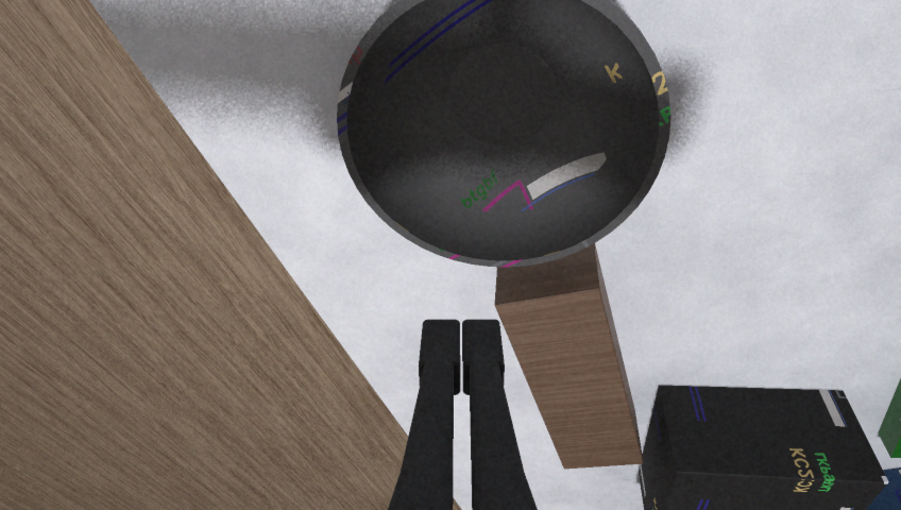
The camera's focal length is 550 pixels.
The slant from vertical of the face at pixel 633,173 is 14 degrees.
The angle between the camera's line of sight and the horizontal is 48 degrees.
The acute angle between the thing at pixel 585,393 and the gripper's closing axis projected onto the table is 71 degrees.
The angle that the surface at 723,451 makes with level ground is 90 degrees.
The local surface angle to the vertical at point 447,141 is 61 degrees.
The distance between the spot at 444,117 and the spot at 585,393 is 6.9 inches.
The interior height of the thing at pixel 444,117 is 1.7 inches.
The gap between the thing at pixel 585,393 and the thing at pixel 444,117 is 1.0 inches.
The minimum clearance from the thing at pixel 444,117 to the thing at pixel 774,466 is 6.6 inches.
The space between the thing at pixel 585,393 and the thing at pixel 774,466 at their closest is 0.5 inches.
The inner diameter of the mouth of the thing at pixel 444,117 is 4.7 inches.
